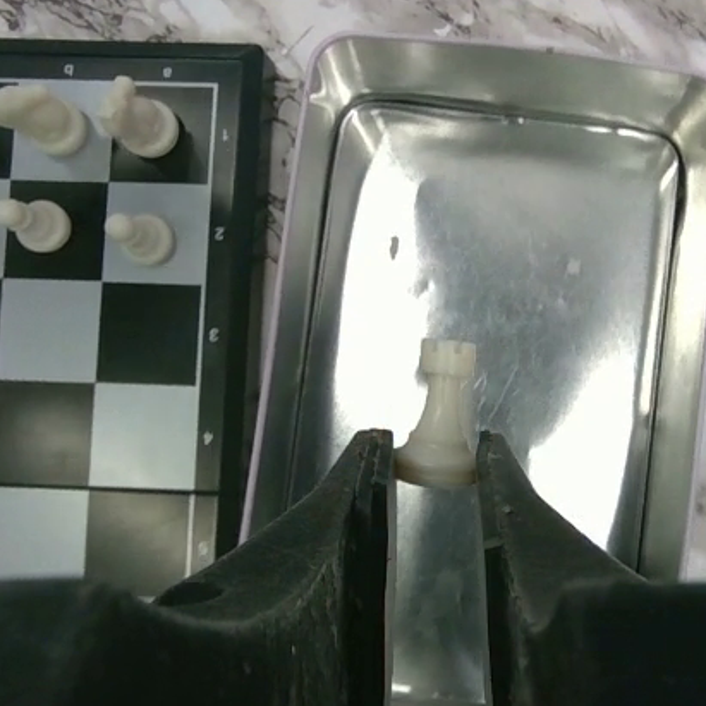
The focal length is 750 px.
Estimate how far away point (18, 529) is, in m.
0.23
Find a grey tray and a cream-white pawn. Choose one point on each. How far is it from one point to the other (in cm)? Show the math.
Grey tray: pixel (504, 201), depth ≈ 24.6 cm
Cream-white pawn: pixel (38, 219), depth ≈ 22.4 cm
Offset across the image ≈ 14.2 cm
Depth offset = 24.6 − 22.4 = 2.2 cm
Total distance = √(offset across the image² + depth offset²) = √(14.2² + 2.2²) = 14.4 cm
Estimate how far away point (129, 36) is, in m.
0.25
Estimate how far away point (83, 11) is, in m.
0.26
